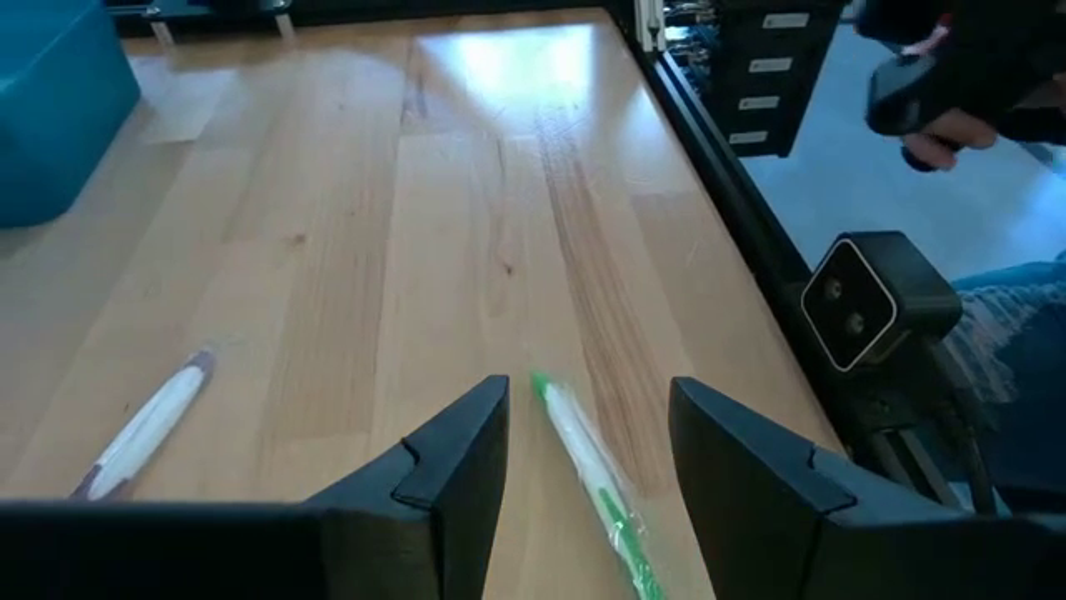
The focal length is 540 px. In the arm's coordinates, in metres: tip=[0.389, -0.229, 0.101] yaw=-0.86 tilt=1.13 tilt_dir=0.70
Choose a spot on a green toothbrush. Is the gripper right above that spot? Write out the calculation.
Green toothbrush: pixel (587, 470)
Where the gripper would land: (563, 575)
Gap right in the image ≈ 0.010 m
Gap up in the image ≈ 0.033 m
Image right, in the arm's axes = (cos(yaw), sin(yaw)) = (cos(-0.86), sin(-0.86)) = (0.652, -0.758)
Image up, in the arm's axes = (-sin(yaw), cos(yaw)) = (0.758, 0.652)
Move = gap right × image right + gap up × image up = 0.010 × (0.652, -0.758) + 0.033 × (0.758, 0.652) = (0.032, 0.014) m
Goal = tip + move = (0.389, -0.229) + (0.032, 0.014) = (0.421, -0.215) m
Distance to move = √(0.032² + 0.014²) = 0.035 m
Lined up (within 0.02 m)? 0.035 ≥ 0.02, so no
